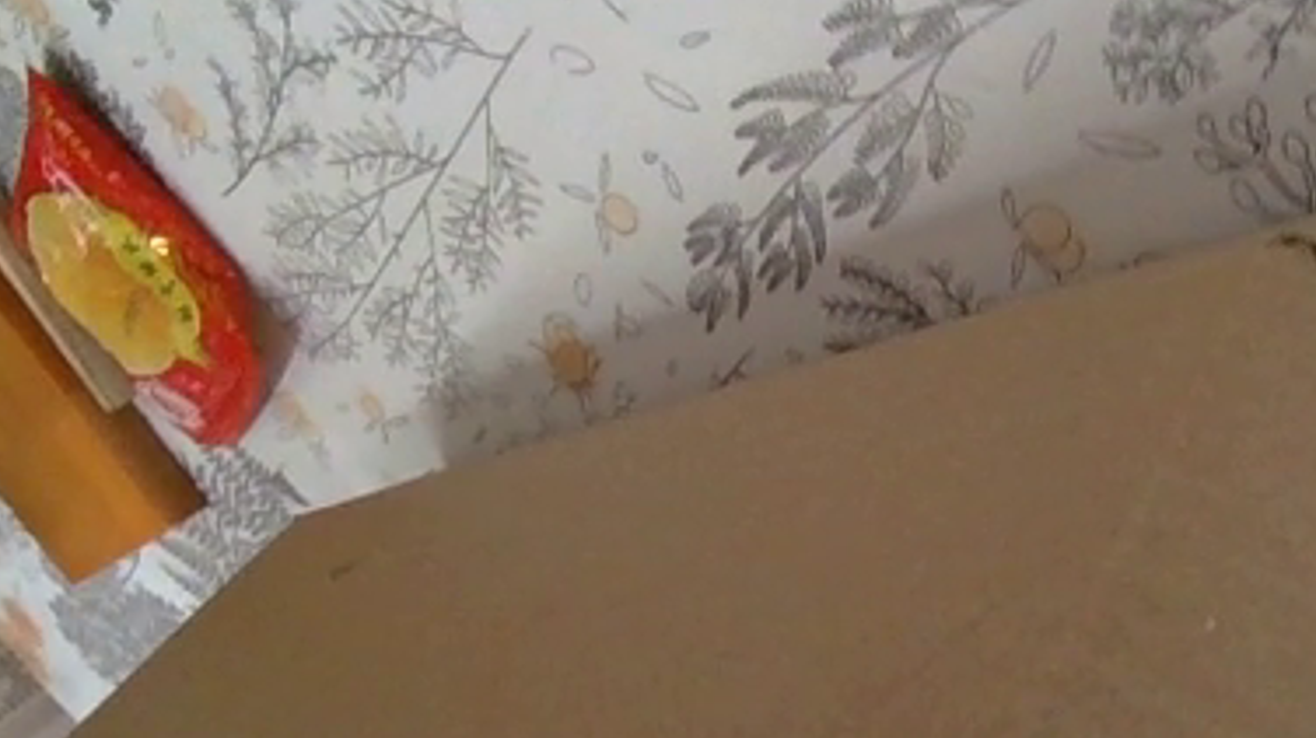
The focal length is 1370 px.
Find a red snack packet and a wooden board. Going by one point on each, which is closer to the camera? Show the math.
Red snack packet: at (134, 267), depth ≈ 39.4 cm
Wooden board: at (85, 477), depth ≈ 48.6 cm
Depths: 39.4 < 48.6
Answer: red snack packet
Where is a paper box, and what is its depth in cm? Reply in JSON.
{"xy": [1002, 645], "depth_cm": 14.1}
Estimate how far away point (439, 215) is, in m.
0.327
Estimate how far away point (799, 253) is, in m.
0.274
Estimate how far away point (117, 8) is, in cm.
35.0
